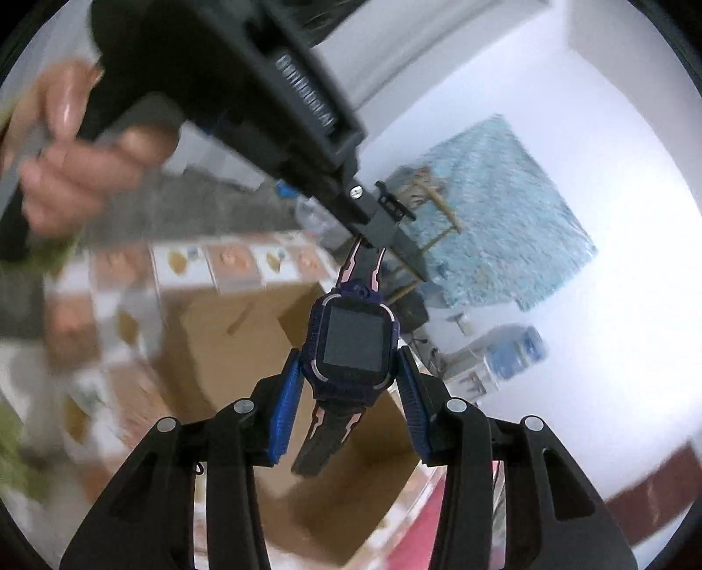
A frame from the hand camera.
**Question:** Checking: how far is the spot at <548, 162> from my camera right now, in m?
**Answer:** 1.396 m

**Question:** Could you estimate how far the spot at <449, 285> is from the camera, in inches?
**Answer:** 74.3 in

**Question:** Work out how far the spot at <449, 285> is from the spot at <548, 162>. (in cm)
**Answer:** 124.3 cm

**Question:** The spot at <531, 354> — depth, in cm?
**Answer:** 142.6 cm

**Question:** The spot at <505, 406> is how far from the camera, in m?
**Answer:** 1.698 m

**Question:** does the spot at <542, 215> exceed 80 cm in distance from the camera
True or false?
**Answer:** true

